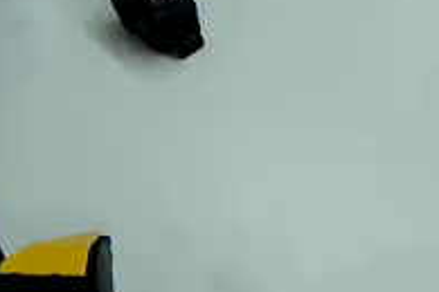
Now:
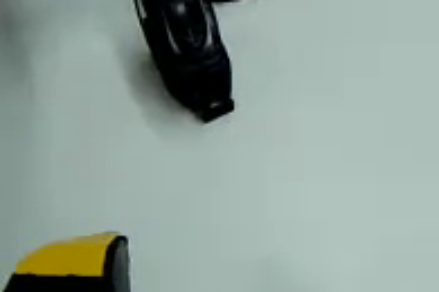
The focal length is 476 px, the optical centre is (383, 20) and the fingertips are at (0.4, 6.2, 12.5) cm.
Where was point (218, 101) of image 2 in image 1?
[192, 37]
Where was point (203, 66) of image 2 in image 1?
[174, 9]
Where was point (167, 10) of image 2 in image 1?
out of view
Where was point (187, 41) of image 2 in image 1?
out of view
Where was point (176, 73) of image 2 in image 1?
[149, 20]
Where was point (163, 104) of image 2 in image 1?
[137, 52]
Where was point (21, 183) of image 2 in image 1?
[15, 144]
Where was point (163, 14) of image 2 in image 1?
out of view
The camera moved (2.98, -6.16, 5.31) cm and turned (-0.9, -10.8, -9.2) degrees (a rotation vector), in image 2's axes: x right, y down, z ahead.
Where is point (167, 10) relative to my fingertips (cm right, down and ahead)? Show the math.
Match in image 1: out of view, so can't triangulate
Depth by eye ≈ 27.2 cm
Right of the camera ≈ -13.2 cm
Down from the camera ≈ -0.7 cm
From the fingertips = (right, down, depth) − fingertips = (-13.2, -0.7, 27.2) − (0.4, 6.2, 12.5) = (-13.6, -6.9, 14.7) cm
Is that point where the fingertips would close? no
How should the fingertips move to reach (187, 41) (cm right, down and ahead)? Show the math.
Match in image 1: out of view, so can't triangulate
Depth by eye ≈ 27.7 cm
Right of the camera ≈ -12.1 cm
Down from the camera ≈ 1.3 cm
From the fingertips = (right, down, depth) − fingertips = (-12.1, 1.3, 27.7) − (0.4, 6.2, 12.5) = (-12.5, -4.9, 15.2) cm
Is that point where the fingertips would close? no
